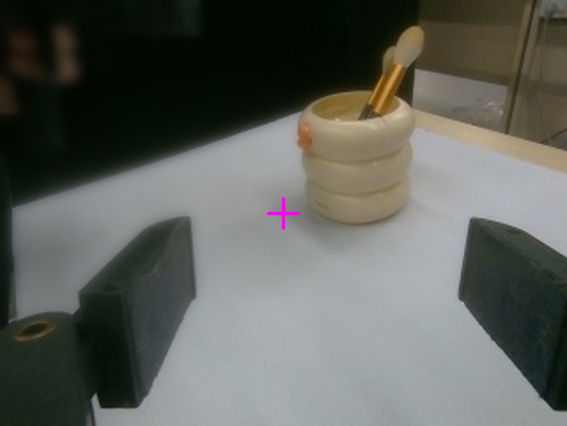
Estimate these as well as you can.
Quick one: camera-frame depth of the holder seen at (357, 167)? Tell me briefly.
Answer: Its depth is about 12.8 inches.
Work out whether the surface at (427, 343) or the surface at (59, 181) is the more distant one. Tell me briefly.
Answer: The surface at (59, 181), I'd say.
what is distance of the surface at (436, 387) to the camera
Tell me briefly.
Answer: 8.7 inches from the camera.
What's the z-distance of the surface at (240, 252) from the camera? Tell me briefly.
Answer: Maybe 13.7 inches.
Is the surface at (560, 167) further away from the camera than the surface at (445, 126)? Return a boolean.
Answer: false
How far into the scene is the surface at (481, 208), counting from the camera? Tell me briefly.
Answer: 14.1 inches.
